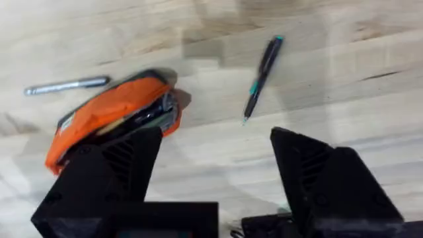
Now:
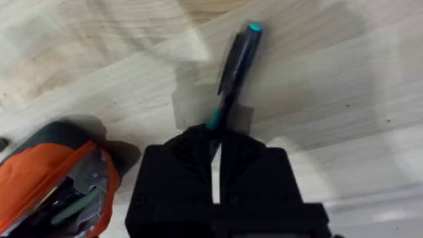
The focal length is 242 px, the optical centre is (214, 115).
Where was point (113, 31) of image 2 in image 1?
[207, 25]
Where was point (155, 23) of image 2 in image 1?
[229, 25]
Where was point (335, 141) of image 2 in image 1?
[302, 107]
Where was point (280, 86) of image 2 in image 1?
[279, 68]
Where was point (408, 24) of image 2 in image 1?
[337, 47]
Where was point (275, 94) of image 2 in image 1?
[276, 73]
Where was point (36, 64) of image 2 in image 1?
[158, 34]
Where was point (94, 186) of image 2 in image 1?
[171, 107]
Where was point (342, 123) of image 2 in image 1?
[306, 95]
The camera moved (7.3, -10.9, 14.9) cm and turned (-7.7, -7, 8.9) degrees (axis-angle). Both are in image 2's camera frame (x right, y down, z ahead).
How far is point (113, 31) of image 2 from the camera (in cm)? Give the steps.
Same point in image 1: (207, 25)
Lens distortion: small
With the camera's turn undone = (207, 25) rotated by (7.7, 7, -8.9) degrees = (220, -14)
Parallax in x = 220 - 113 = 107 px
Pixels from centre = 220 - 214 = 6 px
Depth = (focal length * move right - pixels from centre * move ahead) / parallax = (242 * 7.3 - 6 * 14.9) / 107 = (1766.6 - 89.4) / 107 = 1677.2 / 107 = 15.7 cm
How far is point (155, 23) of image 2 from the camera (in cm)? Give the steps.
Same point in image 1: (229, 25)
Lens distortion: small
With the camera's turn undone = (229, 25) rotated by (7.7, 7, -8.9) degrees = (243, -19)
Parallax in x = 243 - 155 = 88 px
Pixels from centre = 243 - 214 = 29 px
Depth = (focal length * move right - pixels from centre * move ahead) / parallax = (242 * 7.3 - 29 * 14.9) / 88 = (1766.6 - 432.1) / 88 = 1334.5 / 88 = 15.2 cm
